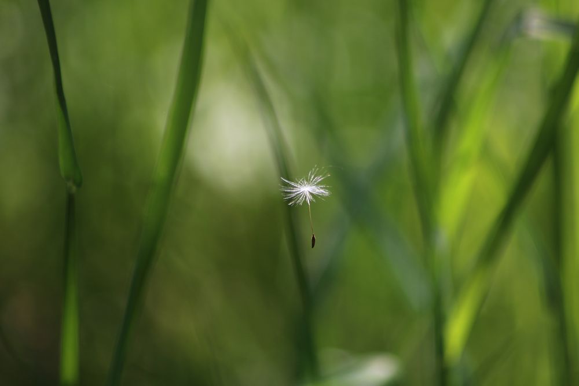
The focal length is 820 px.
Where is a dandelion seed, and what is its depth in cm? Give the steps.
Position in the image: (306, 193)
Endpoints: (310, 170), (311, 247)
Apparent span = √((311 − 310)² + (247 − 170)²) = 77 px
Physical span ≈ 1.3 cm
Distance = focal length × physical span / apparent span = 820 × 1.3 / 77 = 13.8 cm
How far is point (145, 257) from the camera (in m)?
0.119
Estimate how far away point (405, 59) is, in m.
0.138
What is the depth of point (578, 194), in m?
0.177
